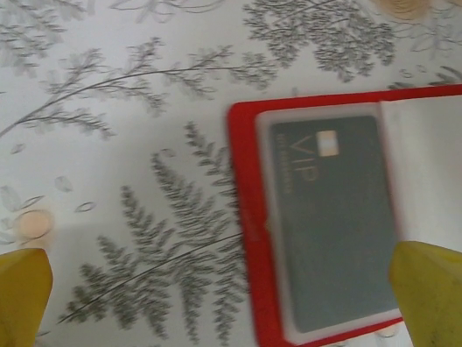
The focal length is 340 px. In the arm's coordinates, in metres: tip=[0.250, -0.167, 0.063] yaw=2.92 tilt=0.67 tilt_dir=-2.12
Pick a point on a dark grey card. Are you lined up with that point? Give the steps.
Dark grey card: pixel (334, 215)
Where the gripper would land if lowered straight down: (189, 240)
Error right in the image ≈ 0.068 m
Error up in the image ≈ 0.009 m
Image right, in the arm's axes = (cos(yaw), sin(yaw)) = (cos(2.92), sin(2.92)) = (-0.976, 0.220)
Image up, in the arm's axes = (-sin(yaw), cos(yaw)) = (-0.220, -0.976)
Move = error right × image right + error up × image up = 0.068 × (-0.976, 0.220) + 0.009 × (-0.220, -0.976) = (-0.068, 0.006) m
Target = tip + move = (0.250, -0.167) + (-0.068, 0.006) = (0.182, -0.161) m
Length of the move = √((-0.068)² + 0.006²) = 0.068 m
Lined up (within 0.02 m)? 0.068 ≥ 0.02, so no
